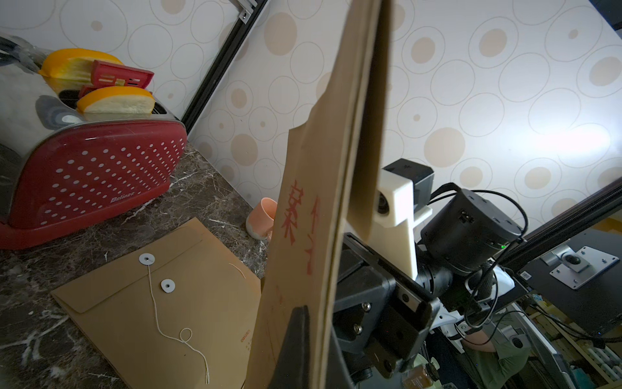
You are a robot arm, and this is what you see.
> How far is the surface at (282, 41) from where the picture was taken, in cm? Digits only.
65.9
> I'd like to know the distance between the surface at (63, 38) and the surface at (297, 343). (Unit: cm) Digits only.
60.8
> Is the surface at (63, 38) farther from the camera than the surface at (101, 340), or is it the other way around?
surface at (63, 38)
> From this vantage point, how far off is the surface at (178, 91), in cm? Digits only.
66.3
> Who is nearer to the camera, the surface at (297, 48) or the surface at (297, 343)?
surface at (297, 343)
